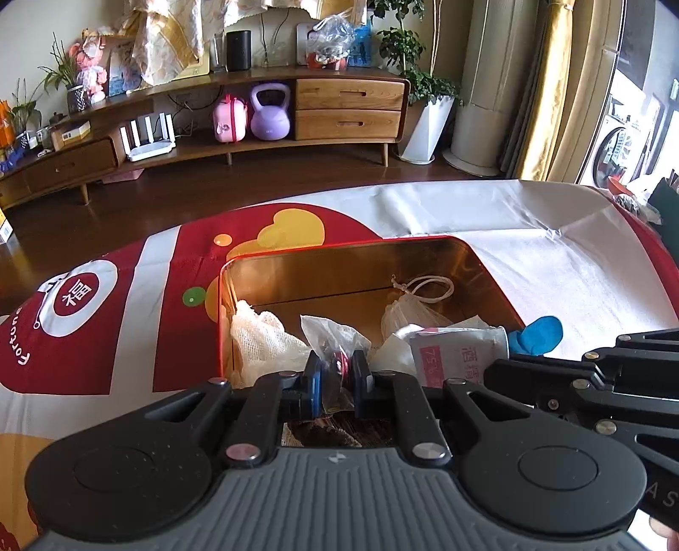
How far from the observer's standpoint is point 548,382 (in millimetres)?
111

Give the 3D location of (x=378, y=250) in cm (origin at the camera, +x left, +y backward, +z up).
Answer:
(-3.1, -22.3, 2.3)

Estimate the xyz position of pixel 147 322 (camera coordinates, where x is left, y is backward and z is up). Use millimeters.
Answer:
(153, -224, -33)

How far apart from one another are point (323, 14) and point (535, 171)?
1272 millimetres

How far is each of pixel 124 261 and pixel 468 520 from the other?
1.103ft

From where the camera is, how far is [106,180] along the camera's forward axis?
4.194 feet

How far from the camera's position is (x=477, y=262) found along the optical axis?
21.1cm

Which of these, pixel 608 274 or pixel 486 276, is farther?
pixel 608 274

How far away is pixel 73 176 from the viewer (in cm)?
103.3

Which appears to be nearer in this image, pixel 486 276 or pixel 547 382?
pixel 547 382

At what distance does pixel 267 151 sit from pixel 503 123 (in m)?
1.229

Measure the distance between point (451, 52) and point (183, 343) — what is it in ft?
5.679

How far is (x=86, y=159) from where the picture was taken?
1.008m

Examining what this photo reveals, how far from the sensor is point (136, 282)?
0.253 m

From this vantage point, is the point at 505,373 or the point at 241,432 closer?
the point at 241,432

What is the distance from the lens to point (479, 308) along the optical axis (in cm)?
21.2

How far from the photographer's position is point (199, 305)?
0.241 meters

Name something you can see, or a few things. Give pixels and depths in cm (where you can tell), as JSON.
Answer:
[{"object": "clear packet", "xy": [333, 339]}, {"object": "red tin", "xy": [453, 258], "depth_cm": 23.2}]
